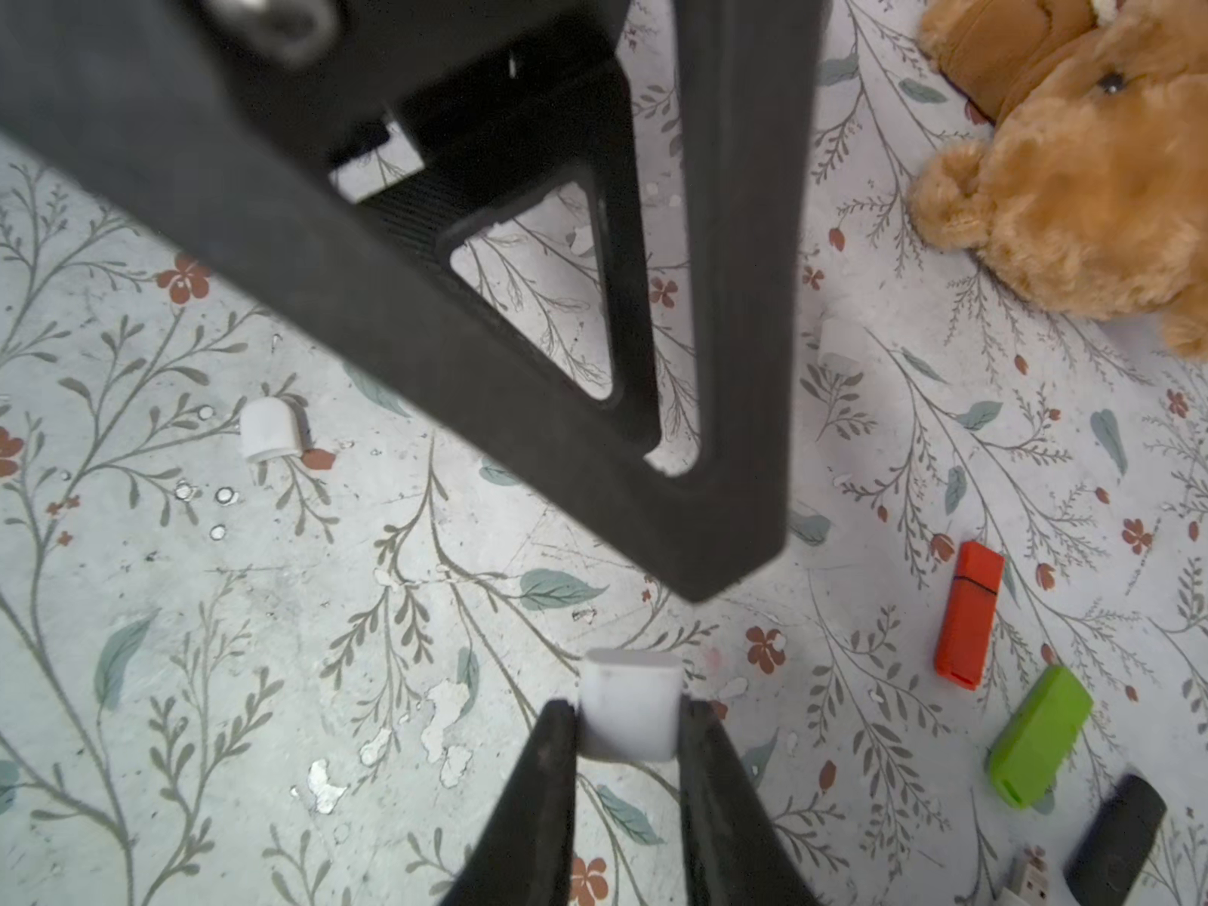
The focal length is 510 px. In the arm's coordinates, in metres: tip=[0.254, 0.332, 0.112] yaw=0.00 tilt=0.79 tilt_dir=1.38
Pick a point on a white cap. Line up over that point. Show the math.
White cap: pixel (631, 698)
Going straight down, the gripper lands at: (630, 732)
Gap right in the picture: about 0.000 m
Gap up in the picture: about 0.006 m
Picture right, in the arm's axes = (cos(yaw), sin(yaw)) = (cos(0.00), sin(0.00)) = (1.000, 0.000)
Picture up, in the arm's axes = (-sin(yaw), cos(yaw)) = (0.000, 1.000)
Move = gap right * picture right + gap up * picture up = 0.000 * (1.000, 0.000) + 0.006 * (0.000, 1.000) = (0.000, 0.006) m
New position = tip + move = (0.254, 0.332) + (0.000, 0.006) = (0.254, 0.338) m
Length of the move = sqrt(0.000^2 + 0.006^2) = 0.006 m
Already lined up (within 0.02 m)? 0.006 < 0.02, so yes
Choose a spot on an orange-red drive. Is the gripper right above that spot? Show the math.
Orange-red drive: pixel (971, 614)
Going straight down, the gripper lands at: (630, 732)
Gap right in the picture: about 0.162 m
Gap up in the picture: about 0.021 m
Picture right, in the arm's axes = (cos(yaw), sin(yaw)) = (cos(0.00), sin(0.00)) = (1.000, 0.000)
Picture up, in the arm's axes = (-sin(yaw), cos(yaw)) = (0.000, 1.000)
Move = gap right * picture right + gap up * picture up = 0.162 * (1.000, 0.000) + 0.021 * (0.000, 1.000) = (0.162, 0.021) m
New position = tip + move = (0.254, 0.332) + (0.162, 0.021) = (0.416, 0.353) m
Length of the move = sqrt(0.162^2 + 0.021^2) = 0.163 m
Lined up (within 0.02 m)? 0.163 >= 0.02, so no
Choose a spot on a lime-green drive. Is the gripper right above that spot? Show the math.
Lime-green drive: pixel (1039, 736)
Going straight down, the gripper lands at: (630, 732)
Gap right in the picture: about 0.185 m
Gap up in the picture: about -0.023 m
Picture right, in the arm's axes = (cos(yaw), sin(yaw)) = (cos(0.00), sin(0.00)) = (1.000, 0.000)
Picture up, in the arm's axes = (-sin(yaw), cos(yaw)) = (0.000, 1.000)
Move = gap right * picture right + gap up * picture up = 0.185 * (1.000, 0.000) + (-0.023) * (0.000, 1.000) = (0.185, -0.023) m
New position = tip + move = (0.254, 0.332) + (0.185, -0.023) = (0.439, 0.309) m
Length of the move = sqrt(0.185^2 + (-0.023)^2) = 0.186 m
Lined up (within 0.02 m)? 0.186 >= 0.02, so no
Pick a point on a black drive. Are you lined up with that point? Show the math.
Black drive: pixel (1117, 839)
Going straight down, the gripper lands at: (630, 732)
Gap right in the picture: about 0.216 m
Gap up in the picture: about -0.058 m
Picture right, in the arm's axes = (cos(yaw), sin(yaw)) = (cos(0.00), sin(0.00)) = (1.000, 0.000)
Picture up, in the arm's axes = (-sin(yaw), cos(yaw)) = (0.000, 1.000)
Move = gap right * picture right + gap up * picture up = 0.216 * (1.000, 0.000) + (-0.058) * (0.000, 1.000) = (0.216, -0.058) m
New position = tip + move = (0.254, 0.332) + (0.216, -0.058) = (0.470, 0.274) m
Length of the move = sqrt(0.216^2 + (-0.058)^2) = 0.224 m
Lined up (within 0.02 m)? 0.224 >= 0.02, so no
